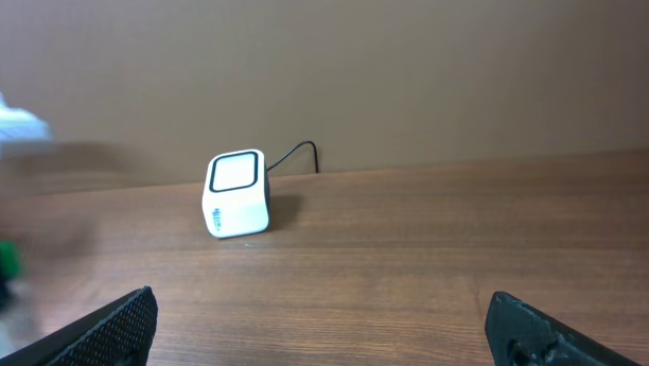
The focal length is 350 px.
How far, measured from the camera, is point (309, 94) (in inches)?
22.87

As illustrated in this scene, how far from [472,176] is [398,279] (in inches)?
10.24

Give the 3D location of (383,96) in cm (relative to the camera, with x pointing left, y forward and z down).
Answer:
(-9.6, 56.4, -14.2)

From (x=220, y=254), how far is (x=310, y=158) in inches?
10.06

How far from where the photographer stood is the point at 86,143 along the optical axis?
0.700 metres

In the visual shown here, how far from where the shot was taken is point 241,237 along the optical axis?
1.598 feet

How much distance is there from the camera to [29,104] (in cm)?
67.4

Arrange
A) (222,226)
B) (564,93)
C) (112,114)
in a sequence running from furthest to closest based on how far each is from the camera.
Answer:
(112,114) → (564,93) → (222,226)

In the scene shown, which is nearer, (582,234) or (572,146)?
(582,234)

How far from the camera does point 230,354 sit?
311 millimetres

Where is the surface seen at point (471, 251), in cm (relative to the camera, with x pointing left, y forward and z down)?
(-16.5, 38.7, 7.8)

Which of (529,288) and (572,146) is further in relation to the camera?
(572,146)

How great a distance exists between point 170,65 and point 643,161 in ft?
2.507

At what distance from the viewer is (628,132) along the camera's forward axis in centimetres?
53.4

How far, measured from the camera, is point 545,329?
72mm

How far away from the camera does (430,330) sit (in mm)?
303

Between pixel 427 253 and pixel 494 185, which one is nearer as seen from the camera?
pixel 427 253

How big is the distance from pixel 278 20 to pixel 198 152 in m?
0.293

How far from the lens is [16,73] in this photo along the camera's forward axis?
0.646 metres

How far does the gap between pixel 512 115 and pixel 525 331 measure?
21.80 inches

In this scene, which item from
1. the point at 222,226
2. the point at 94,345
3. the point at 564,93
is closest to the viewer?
the point at 94,345

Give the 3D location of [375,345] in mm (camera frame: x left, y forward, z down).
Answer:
(-45, 298, 141)

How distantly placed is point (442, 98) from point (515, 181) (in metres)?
0.170
